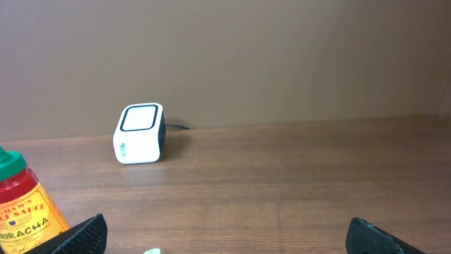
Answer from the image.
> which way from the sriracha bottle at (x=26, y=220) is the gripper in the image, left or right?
right
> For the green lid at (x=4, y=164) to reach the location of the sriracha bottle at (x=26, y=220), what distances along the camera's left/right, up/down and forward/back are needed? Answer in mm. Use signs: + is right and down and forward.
(5, 55, 17)
